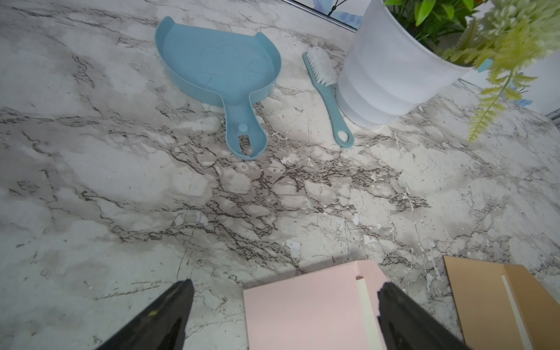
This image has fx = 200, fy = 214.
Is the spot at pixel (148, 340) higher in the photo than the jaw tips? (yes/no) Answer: no
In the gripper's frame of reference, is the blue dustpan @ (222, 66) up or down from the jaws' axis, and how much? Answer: up 94 mm
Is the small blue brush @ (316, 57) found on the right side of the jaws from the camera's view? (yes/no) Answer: yes
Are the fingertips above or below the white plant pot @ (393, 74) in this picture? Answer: below
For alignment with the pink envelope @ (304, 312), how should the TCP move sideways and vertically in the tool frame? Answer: right 18 mm and down 85 mm
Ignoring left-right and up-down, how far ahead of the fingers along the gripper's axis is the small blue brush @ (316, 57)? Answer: 277 mm
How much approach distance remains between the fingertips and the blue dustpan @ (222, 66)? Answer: 205 mm
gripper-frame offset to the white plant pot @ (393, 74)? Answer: right 111 mm, up 86 mm and forward 156 mm
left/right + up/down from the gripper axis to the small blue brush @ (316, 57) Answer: right 50 mm and up 106 mm
